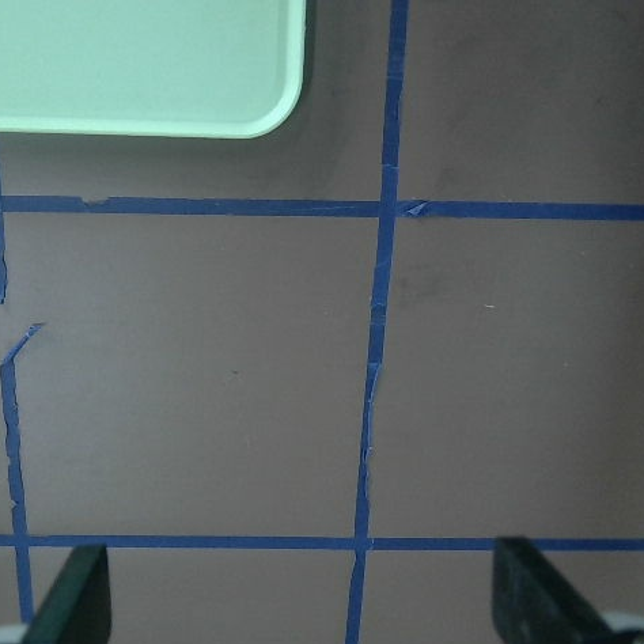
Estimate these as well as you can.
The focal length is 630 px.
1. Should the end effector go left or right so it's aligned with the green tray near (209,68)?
left
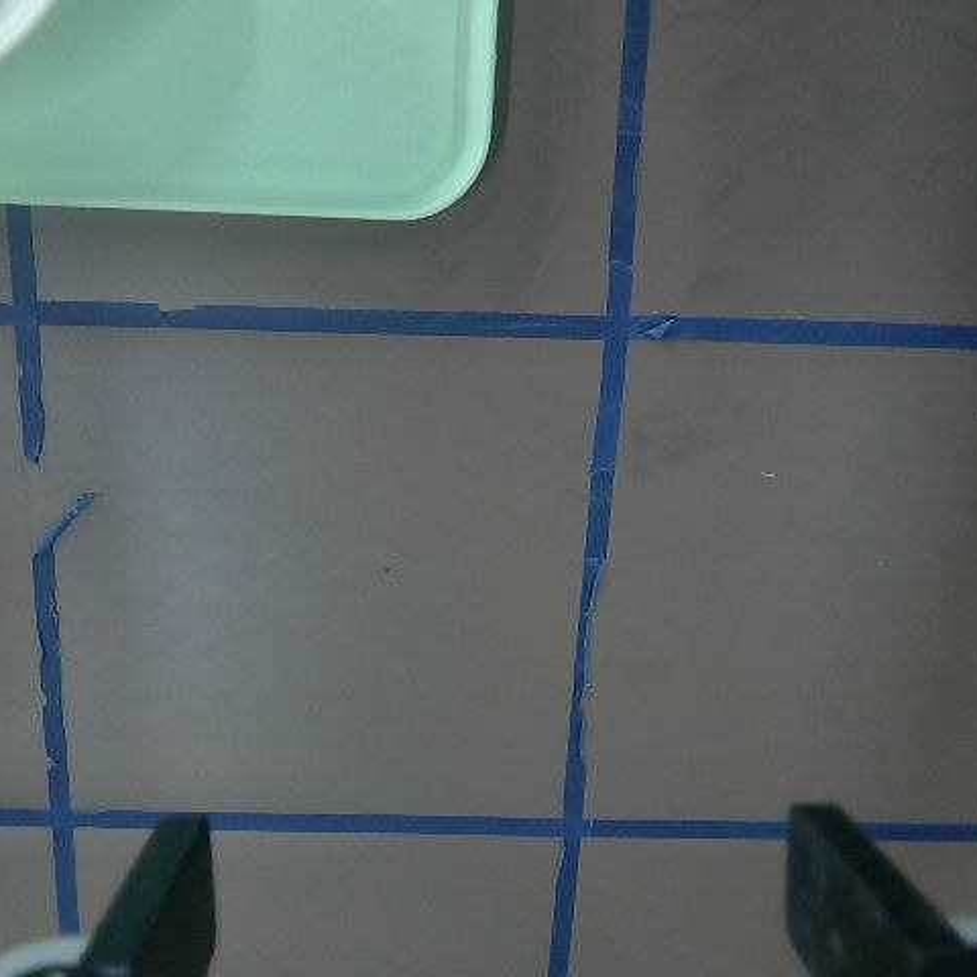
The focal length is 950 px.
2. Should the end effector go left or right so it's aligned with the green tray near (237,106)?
left
